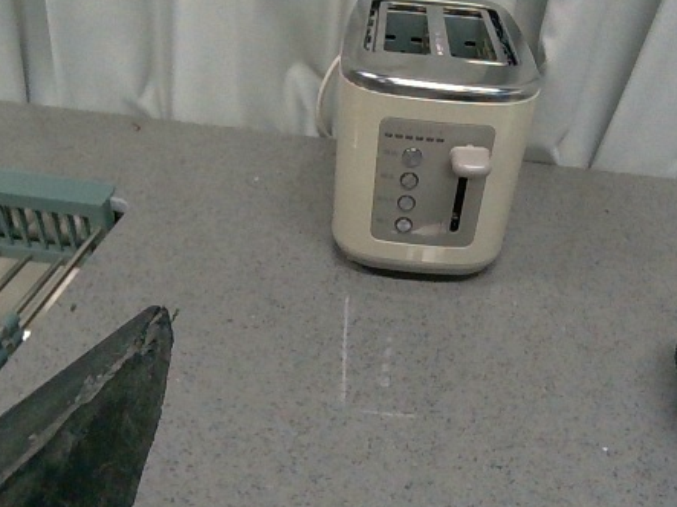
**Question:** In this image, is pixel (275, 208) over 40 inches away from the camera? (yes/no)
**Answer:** no

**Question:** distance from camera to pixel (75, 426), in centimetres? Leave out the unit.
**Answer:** 7.4

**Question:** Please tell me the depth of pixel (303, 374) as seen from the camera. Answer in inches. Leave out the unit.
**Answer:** 17.3

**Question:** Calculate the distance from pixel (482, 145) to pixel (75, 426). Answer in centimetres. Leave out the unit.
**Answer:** 39.9

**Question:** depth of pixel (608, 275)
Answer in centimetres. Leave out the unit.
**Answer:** 54.6

